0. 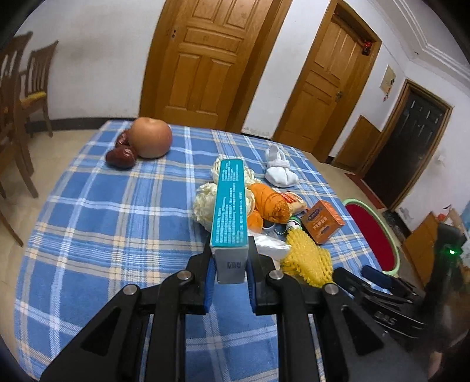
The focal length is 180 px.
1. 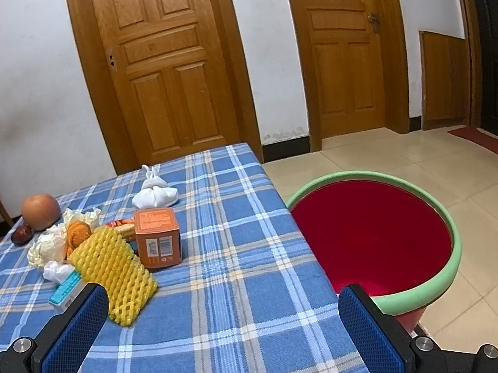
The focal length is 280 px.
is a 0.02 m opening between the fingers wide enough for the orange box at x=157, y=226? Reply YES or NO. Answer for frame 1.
NO.
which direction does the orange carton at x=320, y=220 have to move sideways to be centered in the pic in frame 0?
Left.
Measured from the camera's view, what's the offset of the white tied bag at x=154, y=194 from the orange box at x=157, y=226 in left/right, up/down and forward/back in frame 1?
Left by 0.033 m, up by 0.037 m, forward by 0.115 m.
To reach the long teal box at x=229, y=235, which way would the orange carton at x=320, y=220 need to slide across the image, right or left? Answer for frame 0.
Left.
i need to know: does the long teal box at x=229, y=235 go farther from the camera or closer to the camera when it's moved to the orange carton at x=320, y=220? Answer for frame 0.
Farther.
